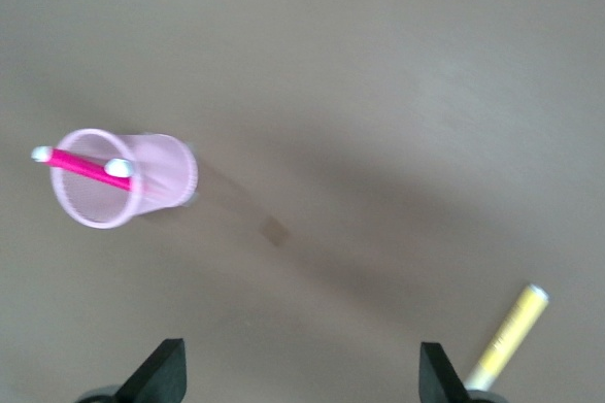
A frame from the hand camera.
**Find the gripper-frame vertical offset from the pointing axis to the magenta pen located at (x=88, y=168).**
The gripper should go 2.7 inches up.

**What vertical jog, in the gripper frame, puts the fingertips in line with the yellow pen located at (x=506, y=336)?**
It's 3.8 inches down.

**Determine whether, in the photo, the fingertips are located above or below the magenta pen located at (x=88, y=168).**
The fingertips appear below the magenta pen located at (x=88, y=168) in the photo.

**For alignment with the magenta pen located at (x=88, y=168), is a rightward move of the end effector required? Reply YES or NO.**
NO

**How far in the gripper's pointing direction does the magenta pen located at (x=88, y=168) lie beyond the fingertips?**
7.7 inches forward.

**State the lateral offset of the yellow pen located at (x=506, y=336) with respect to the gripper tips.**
Probably 7.3 inches to the right.

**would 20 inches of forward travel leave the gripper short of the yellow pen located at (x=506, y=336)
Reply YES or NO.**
NO

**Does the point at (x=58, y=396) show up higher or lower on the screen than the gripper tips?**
In the picture, the point at (x=58, y=396) appears lower than the gripper tips.

